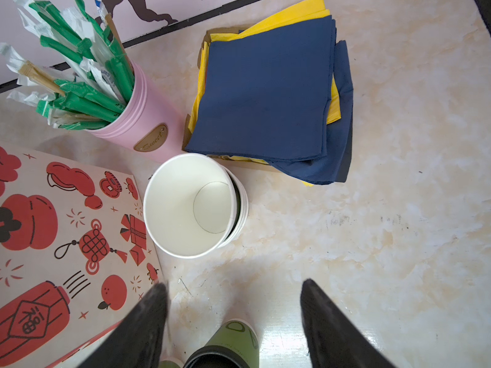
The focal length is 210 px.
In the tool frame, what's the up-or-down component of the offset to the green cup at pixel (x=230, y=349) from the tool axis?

Roughly 6.9 in down.

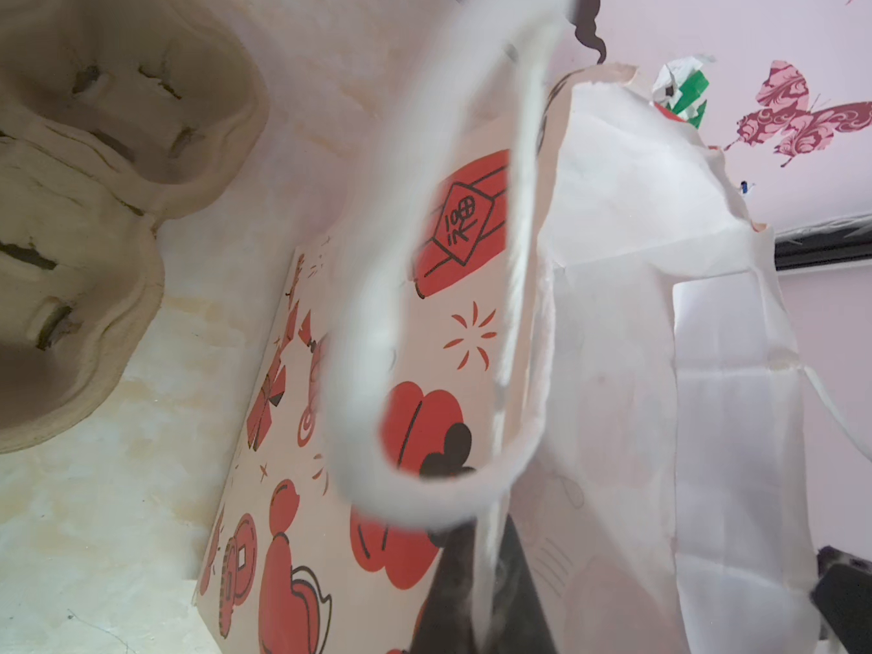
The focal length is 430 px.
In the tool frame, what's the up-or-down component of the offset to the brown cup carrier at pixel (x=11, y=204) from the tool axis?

Roughly 1.5 in up.

